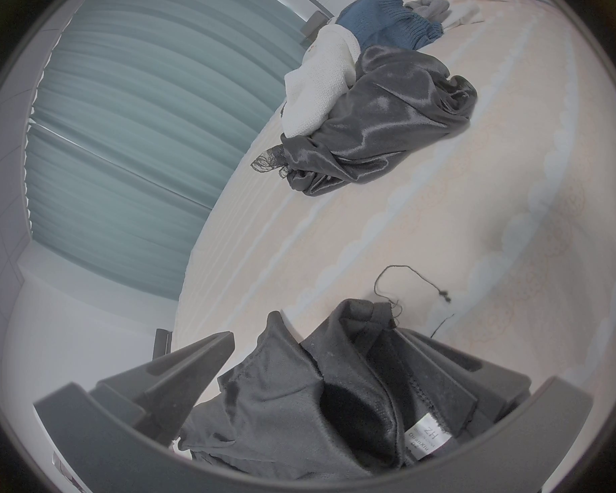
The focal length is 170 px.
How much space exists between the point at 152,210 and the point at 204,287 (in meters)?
1.402

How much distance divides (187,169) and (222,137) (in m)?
0.387

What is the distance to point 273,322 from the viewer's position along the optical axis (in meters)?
0.163

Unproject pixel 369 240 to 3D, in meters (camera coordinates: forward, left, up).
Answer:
(0.128, -0.047, 0.004)

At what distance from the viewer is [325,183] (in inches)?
7.30

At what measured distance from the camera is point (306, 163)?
17.5 centimetres

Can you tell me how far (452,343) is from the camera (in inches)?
2.60

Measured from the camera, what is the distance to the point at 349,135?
5.43 inches

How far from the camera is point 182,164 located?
3.711 feet

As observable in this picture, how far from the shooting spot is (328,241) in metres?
0.161

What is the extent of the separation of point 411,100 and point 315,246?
147 millimetres

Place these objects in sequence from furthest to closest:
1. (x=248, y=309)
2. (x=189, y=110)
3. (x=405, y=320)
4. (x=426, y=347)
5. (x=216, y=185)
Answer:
(x=216, y=185), (x=189, y=110), (x=248, y=309), (x=405, y=320), (x=426, y=347)

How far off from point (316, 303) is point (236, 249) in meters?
0.275

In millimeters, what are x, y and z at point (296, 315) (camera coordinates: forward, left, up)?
(157, 11, -65)

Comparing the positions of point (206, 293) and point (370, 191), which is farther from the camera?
point (206, 293)

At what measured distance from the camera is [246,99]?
1007 millimetres

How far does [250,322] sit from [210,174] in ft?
4.819

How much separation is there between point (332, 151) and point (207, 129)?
1427mm

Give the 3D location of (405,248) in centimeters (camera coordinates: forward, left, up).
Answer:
(10.5, -6.4, -0.1)

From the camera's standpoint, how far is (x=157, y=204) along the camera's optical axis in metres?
1.238

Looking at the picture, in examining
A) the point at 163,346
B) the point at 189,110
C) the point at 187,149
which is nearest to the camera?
the point at 189,110

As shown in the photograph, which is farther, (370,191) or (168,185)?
(168,185)
